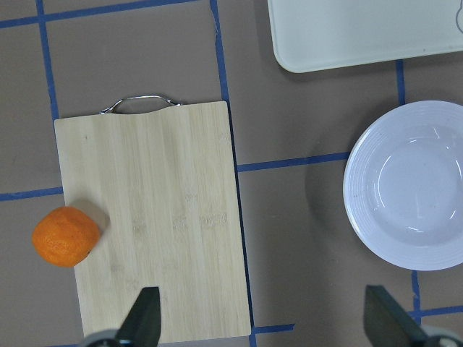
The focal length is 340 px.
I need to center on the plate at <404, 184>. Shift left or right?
right
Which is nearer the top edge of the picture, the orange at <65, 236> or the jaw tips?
The orange at <65, 236>
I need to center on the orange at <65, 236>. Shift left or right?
left
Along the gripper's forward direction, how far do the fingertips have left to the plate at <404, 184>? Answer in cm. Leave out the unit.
31
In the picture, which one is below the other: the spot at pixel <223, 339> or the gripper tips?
The spot at pixel <223, 339>
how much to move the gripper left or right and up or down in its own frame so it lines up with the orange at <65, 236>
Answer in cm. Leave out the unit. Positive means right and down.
-22, 5
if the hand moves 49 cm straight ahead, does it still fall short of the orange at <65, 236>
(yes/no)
No
